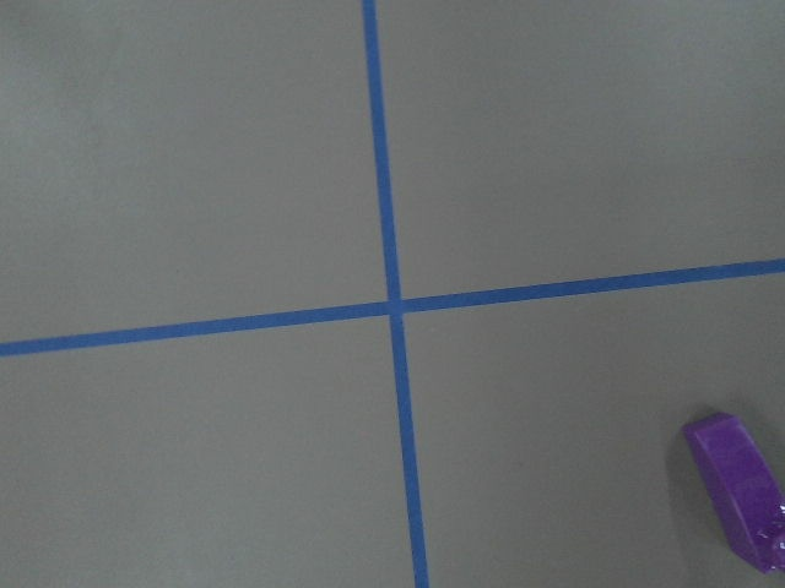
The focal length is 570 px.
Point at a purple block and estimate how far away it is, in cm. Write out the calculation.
Location: (742, 486)
Edges: (714, 505), (776, 480)
Span in the image = sqrt((776 - 714)^2 + (505 - 480)^2) = 67 px
Physical span: about 4.3 cm
Distance = focal length * physical span / span in the image = 570 * 4.3 / 67 = 36.6 cm
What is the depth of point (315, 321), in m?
0.419
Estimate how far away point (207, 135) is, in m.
0.429
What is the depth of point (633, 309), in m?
0.412
